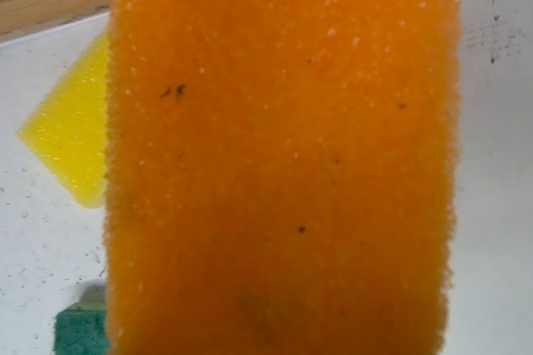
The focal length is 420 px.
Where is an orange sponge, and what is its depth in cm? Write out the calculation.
Position in the image: (284, 143)
Edge pixels: (107, 180), (455, 189)
Span in the image = sqrt((455 - 107)**2 + (189 - 180)**2) = 348 px
True span ~ 6.5 cm
Depth = focal length * true span / span in the image = 420 * 6.5 / 348 = 7.8 cm
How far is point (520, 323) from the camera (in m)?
0.226
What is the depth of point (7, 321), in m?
0.266
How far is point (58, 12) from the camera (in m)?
0.286
